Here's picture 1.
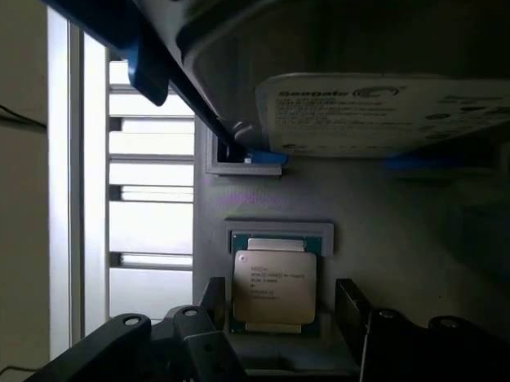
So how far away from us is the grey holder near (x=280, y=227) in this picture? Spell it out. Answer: one hundred sixty-one millimetres
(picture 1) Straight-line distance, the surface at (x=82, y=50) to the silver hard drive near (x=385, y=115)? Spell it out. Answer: one hundred eighty millimetres
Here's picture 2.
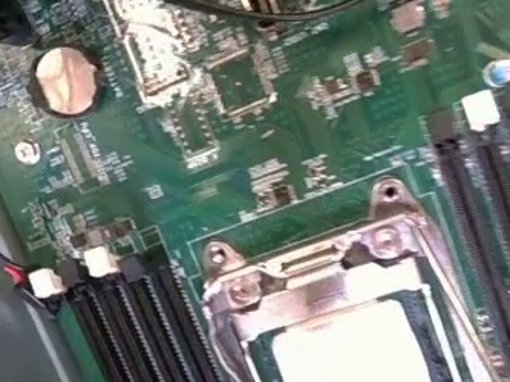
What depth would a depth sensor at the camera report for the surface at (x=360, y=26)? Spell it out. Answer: one hundred seventy-three millimetres
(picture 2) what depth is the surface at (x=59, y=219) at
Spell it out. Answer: two hundred three millimetres
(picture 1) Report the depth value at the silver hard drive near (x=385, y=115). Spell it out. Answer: seventy-five millimetres
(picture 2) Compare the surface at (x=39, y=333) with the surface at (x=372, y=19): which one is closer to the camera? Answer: the surface at (x=372, y=19)
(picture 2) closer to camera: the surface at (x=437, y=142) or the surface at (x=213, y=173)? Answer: the surface at (x=437, y=142)
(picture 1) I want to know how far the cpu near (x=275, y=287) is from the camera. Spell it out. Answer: one hundred fifty-eight millimetres
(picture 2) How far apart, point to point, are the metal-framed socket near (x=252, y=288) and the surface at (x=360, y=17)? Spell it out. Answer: eighty-five millimetres
